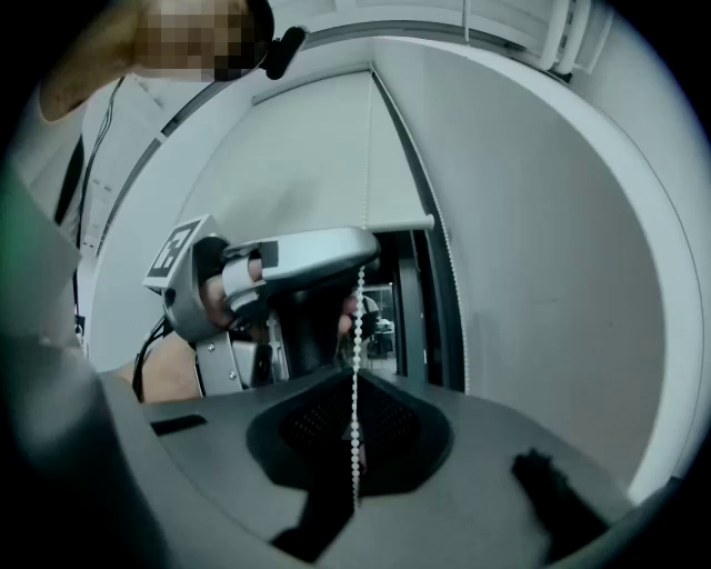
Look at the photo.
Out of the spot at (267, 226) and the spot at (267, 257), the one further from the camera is the spot at (267, 226).
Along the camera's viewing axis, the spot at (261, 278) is 9.0 cm out.
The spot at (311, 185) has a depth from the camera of 29.9 cm.
